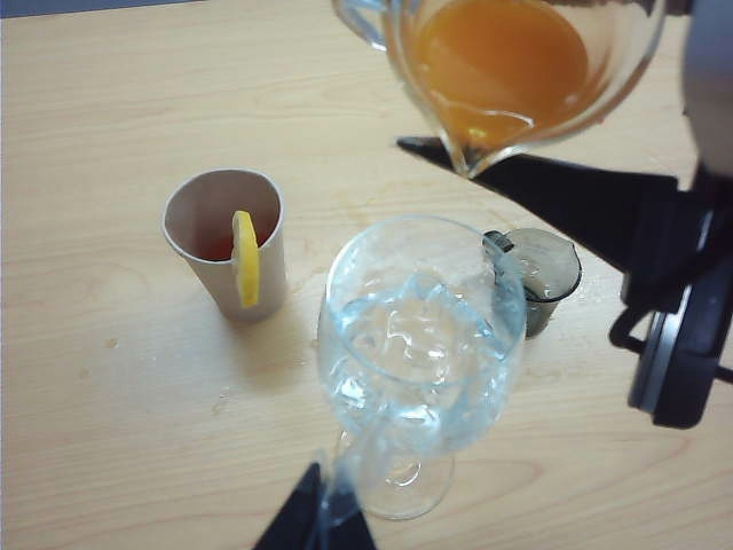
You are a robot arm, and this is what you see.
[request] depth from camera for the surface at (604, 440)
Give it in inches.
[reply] 13.4 inches
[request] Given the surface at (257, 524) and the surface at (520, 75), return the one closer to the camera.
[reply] the surface at (520, 75)
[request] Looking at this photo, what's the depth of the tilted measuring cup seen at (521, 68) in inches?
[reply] 5.0 inches
